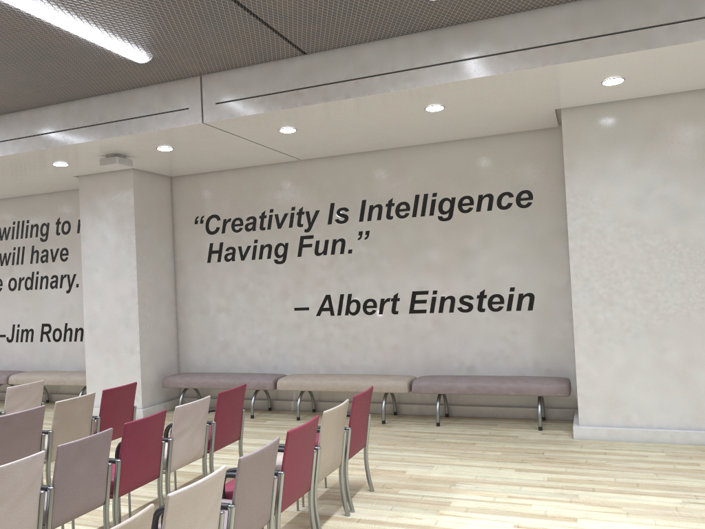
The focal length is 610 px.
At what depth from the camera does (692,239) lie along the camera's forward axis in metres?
6.09

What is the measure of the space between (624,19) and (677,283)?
8.87 ft

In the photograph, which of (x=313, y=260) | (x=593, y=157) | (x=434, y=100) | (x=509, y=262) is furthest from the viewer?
(x=313, y=260)

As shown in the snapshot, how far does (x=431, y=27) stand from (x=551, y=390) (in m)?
4.07

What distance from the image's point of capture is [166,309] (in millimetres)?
9139

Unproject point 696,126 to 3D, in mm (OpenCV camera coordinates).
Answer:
(3426, -1381, 6083)

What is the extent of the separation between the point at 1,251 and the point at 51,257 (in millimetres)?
1157

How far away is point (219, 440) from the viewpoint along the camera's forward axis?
17.2 feet

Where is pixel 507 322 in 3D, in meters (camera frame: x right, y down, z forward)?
(1.92, 0.71, 7.57)

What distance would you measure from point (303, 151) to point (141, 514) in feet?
19.9

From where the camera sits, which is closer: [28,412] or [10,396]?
[28,412]

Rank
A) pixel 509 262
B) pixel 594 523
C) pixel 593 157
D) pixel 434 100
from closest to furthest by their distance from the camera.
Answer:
pixel 594 523 < pixel 434 100 < pixel 593 157 < pixel 509 262

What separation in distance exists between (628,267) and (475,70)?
8.69 feet

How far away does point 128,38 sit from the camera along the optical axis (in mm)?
5360

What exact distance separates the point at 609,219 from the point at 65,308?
27.7 feet

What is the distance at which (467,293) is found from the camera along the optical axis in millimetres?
7752

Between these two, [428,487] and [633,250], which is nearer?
[428,487]

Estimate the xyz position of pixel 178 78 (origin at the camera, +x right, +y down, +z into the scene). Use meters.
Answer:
(-1.84, -1.97, 6.46)

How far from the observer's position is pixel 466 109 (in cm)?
634

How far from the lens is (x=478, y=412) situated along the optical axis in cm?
763

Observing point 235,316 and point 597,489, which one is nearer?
point 597,489

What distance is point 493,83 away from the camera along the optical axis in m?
5.53

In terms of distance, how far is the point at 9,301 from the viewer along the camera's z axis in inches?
419
